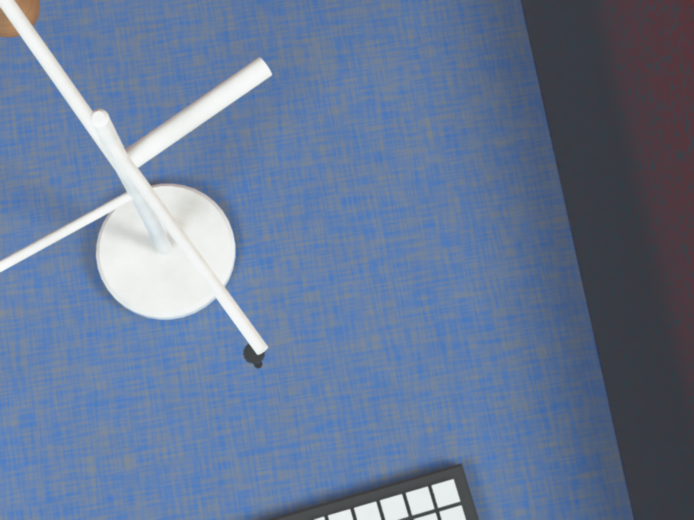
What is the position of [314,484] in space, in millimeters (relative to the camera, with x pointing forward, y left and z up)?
(990, 24, -162)

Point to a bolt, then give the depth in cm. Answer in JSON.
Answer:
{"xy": [253, 356], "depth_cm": 75.2}

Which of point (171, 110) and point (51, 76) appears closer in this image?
point (51, 76)

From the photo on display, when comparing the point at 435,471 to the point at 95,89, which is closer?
the point at 435,471

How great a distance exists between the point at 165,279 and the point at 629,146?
0.41 meters

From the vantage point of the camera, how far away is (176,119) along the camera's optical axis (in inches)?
32.44

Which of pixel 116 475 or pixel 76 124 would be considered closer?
pixel 116 475

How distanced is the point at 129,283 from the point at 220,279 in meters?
0.07

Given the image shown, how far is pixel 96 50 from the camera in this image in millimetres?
1072

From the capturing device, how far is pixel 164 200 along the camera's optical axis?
1028 mm

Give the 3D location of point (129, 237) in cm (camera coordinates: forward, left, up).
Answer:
(102.1, 16.1, 1.6)

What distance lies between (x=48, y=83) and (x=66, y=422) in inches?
10.39

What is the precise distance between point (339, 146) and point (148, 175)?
147 mm

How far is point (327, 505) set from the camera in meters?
0.97

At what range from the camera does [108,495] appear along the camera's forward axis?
0.99m

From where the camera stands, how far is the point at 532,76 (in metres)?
1.07

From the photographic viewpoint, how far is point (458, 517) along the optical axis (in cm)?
96.8

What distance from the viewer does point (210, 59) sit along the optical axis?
107.0 centimetres
